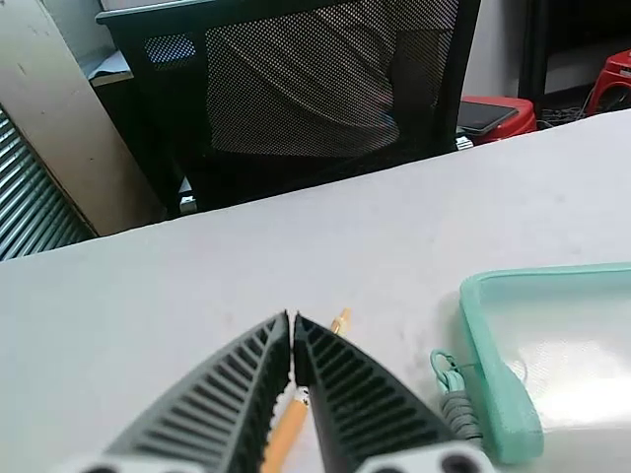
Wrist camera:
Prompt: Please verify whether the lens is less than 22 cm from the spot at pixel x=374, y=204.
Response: Nope

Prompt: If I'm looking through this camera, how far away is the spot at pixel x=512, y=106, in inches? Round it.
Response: The spot at pixel x=512, y=106 sits about 54 in away.

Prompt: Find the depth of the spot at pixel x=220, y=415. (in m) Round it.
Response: Somewhere near 0.09 m.

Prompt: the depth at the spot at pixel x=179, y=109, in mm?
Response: The depth is 584 mm.

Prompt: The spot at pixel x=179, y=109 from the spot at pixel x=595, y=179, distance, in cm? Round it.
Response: It's about 48 cm.

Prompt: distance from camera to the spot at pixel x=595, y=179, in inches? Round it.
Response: The depth is 15 in.

